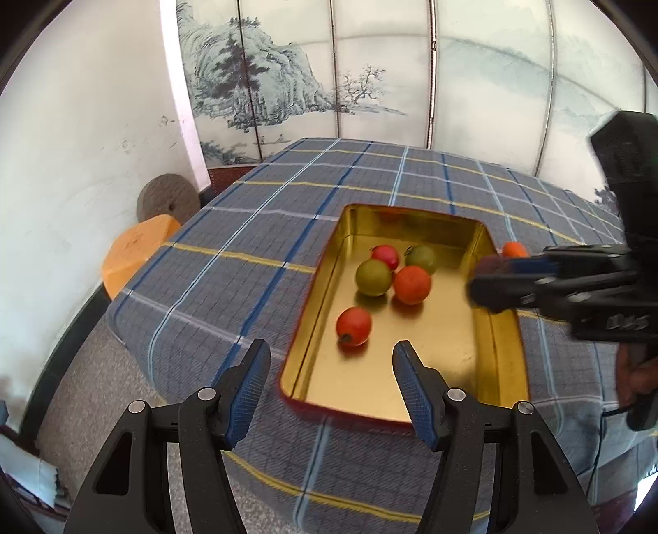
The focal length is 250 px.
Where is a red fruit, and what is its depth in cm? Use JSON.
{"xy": [355, 321], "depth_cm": 20.4}
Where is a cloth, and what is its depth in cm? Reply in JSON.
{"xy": [231, 280], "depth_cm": 28.6}
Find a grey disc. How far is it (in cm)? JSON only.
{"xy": [172, 195], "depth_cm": 131.6}
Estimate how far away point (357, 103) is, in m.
0.960
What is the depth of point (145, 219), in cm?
116.8
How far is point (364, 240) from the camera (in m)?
0.320
